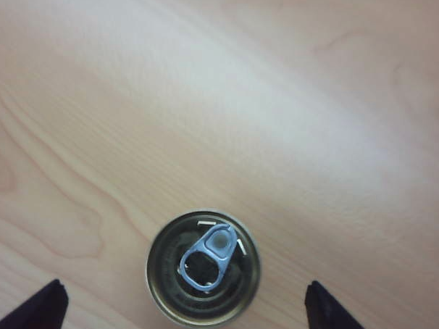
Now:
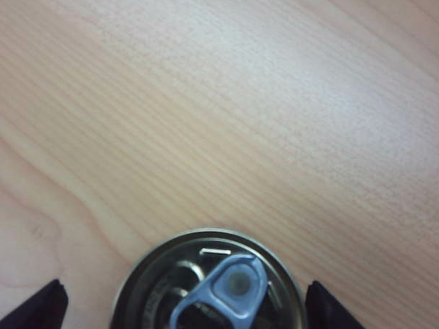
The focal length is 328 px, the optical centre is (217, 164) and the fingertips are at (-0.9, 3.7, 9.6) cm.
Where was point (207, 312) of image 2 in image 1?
[202, 257]
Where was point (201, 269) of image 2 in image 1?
[198, 233]
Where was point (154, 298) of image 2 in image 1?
[169, 249]
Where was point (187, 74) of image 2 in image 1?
[186, 117]
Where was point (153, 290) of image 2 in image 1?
[169, 244]
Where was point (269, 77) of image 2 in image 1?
[239, 119]
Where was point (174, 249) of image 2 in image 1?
[182, 222]
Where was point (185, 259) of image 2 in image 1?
[189, 228]
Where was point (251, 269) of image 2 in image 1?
[227, 233]
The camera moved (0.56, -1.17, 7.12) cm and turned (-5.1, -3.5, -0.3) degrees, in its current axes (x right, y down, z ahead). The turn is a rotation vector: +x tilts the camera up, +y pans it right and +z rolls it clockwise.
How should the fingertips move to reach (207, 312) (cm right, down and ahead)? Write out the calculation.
In image 1: (202, 257)
Lens distortion: small
With the camera's turn undone = (202, 257) rotated by (5.1, 3.5, 0.3) degrees = (222, 226)
Disparity in y = 226 − 312 = -86 px
Pixels from centre = 226 − 164 = 62 px
Depth = (focal length × move down − pixels from centre × move ahead) ÷ disparity = (328 × (-1.17) − 62 × 7.12) ÷ (-86) = (-383.76 − 441.44) ÷ (-86) = -825.2 ÷ (-86) = 9.6 cm
Right of the camera = (x − centre x) × depth ÷ focal length = (207 − 217) × 9.6 ÷ 328 = -0.3 cm
Down from the camera = (y − centre y) × depth ÷ focal length = (312 − 164) × 9.6 ÷ 328 = 4.3 cm
From the fingertips = (right, down, depth) − fingertips = (-0.3, 4.3, 9.6) − (-0.9, 3.7, 9.6) = (0.6, 0.6, 0.0) cm
Is that point where the fingertips would close? yes
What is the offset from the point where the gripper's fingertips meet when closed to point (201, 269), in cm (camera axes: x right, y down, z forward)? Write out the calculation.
In image 1: (198, 233)
Lens distortion: small
With the camera's turn undone = (198, 233) rotated by (5.1, 3.5, 0.3) degrees = (218, 203)
Disparity in y = 203 − 269 = -66 px
Pixels from centre = 203 − 164 = 39 px
Depth = (focal length × move down − pixels from centre × move ahead) ÷ disparity = (328 × (-1.17) − 39 × 7.12) ÷ (-66) = (-383.76 − 277.68) ÷ (-66) = -661.44 ÷ (-66) = 10.0 cm
Right of the camera = (x − centre x) × depth ÷ focal length = (201 − 217) × 10.0 ÷ 328 = -0.5 cm
Down from the camera = (y − centre y) × depth ÷ focal length = (269 − 164) × 10.0 ÷ 328 = 3.2 cm
From the fingertips = (right, down, depth) − fingertips = (-0.5, 3.2, 10.0) − (-0.9, 3.7, 9.6) = (0.4, -0.5, 0.4) cm
Is that point where the fingertips would close? maybe
